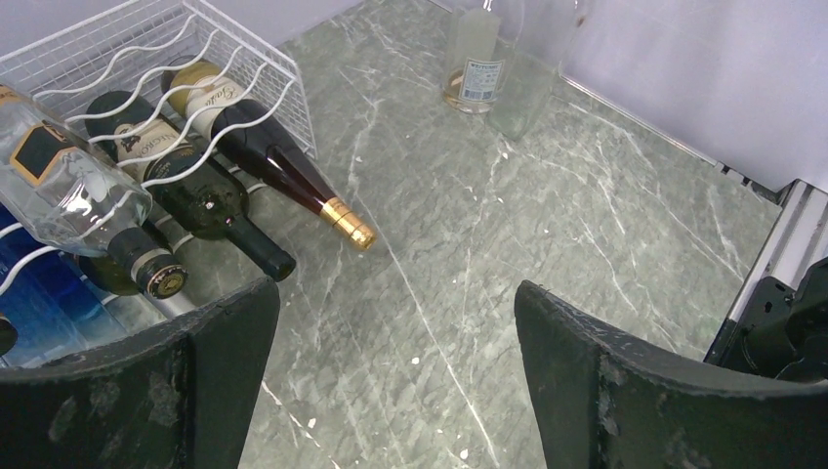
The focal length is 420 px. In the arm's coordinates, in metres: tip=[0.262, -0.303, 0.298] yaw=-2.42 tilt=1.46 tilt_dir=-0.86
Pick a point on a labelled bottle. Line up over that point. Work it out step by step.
Labelled bottle: pixel (78, 204)
Spot straight below the gripper: (386, 423)
Offset right in the image ≈ -0.225 m
Offset up in the image ≈ 0.112 m
Image right, in the arm's axes = (cos(yaw), sin(yaw)) = (cos(-2.42), sin(-2.42)) = (-0.751, -0.661)
Image up, in the arm's axes = (-sin(yaw), cos(yaw)) = (0.661, -0.751)
Move = offset right × image right + offset up × image up = -0.225 × (-0.751, -0.661) + 0.112 × (0.661, -0.751) = (0.243, 0.065) m
New position = tip + move = (0.262, -0.303) + (0.243, 0.065) = (0.505, -0.238) m
Distance to move = √(0.243² + 0.065²) = 0.252 m
Lined up before the move (within 0.02 m)? 0.252 ≥ 0.02, so no
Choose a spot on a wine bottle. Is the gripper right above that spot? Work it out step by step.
Wine bottle: pixel (260, 147)
Spot straight below the gripper: (386, 423)
Offset right in the image ≈ -0.154 m
Offset up in the image ≈ 0.271 m
Image right, in the arm's axes = (cos(yaw), sin(yaw)) = (cos(-2.42), sin(-2.42)) = (-0.751, -0.661)
Image up, in the arm's axes = (-sin(yaw), cos(yaw)) = (0.661, -0.751)
Move = offset right × image right + offset up × image up = -0.154 × (-0.751, -0.661) + 0.271 × (0.661, -0.751) = (0.295, -0.102) m
New position = tip + move = (0.262, -0.303) + (0.295, -0.102) = (0.557, -0.405) m
Distance to move = √(0.295² + (-0.102)²) = 0.312 m
Lined up (within 0.02 m)? 0.312 ≥ 0.02, so no
